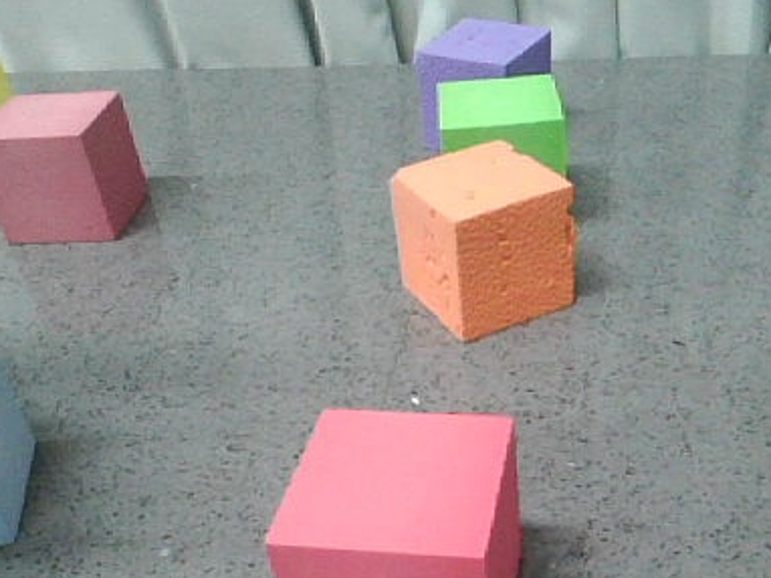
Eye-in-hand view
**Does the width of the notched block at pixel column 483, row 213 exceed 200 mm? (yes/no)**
no

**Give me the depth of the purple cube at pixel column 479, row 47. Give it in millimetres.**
approximately 573 mm

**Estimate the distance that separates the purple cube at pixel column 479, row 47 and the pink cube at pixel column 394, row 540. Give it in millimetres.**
approximately 395 mm

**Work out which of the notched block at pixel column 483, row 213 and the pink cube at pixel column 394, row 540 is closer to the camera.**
the pink cube

